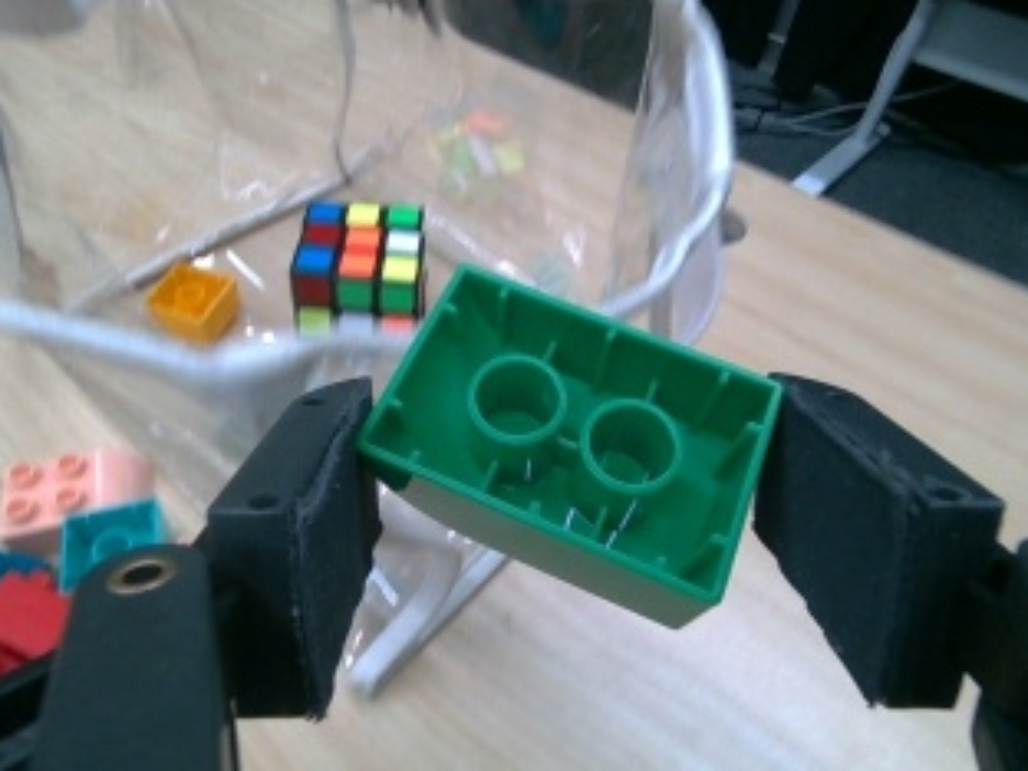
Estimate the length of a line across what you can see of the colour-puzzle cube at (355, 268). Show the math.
True span ≈ 5.6 cm
Edge pixels: (291, 268), (423, 268)
Span in pixels = 423 − 291 = 132 px
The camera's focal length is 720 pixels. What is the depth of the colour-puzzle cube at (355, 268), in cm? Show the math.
Distance = focal length × true span ÷ span in pixels = 720 × 5.6 ÷ 132 = 30.5 cm
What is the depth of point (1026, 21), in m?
1.545
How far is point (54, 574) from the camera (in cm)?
24.9
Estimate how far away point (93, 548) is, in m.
0.251
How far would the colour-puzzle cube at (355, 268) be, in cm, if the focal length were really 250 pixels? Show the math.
Distance = focal length × true span ÷ span in pixels = 250 × 5.6 ÷ 132 = 10.6 cm
